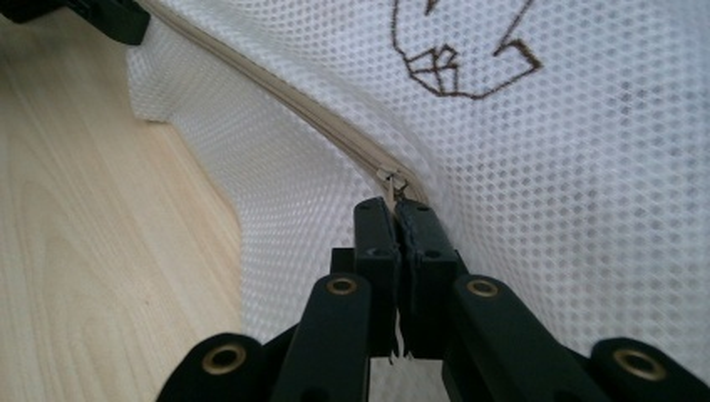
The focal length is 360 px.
Tell me the distance from the viewpoint to the beige zipper at <302, 104>. I need it in mm.
=> 124 mm.
Is pixel <205, 298> less than 80 mm away from where the picture was taken? Answer yes or no.
=> No.
Estimate the distance from the camera to pixel <699, 228>. I need it in mm.
=> 81 mm.
What margin of depth does pixel <312, 205> have over pixel <382, 173> in mm?
=> 33 mm.
Tell me the distance from the viewpoint to pixel <265, 153>. I need it in mm.
=> 158 mm.
How far away from the viewer does pixel <652, 99> sit in mm?
=> 85 mm.
what depth is pixel <307, 148> at
I need it in mm.
=> 136 mm.
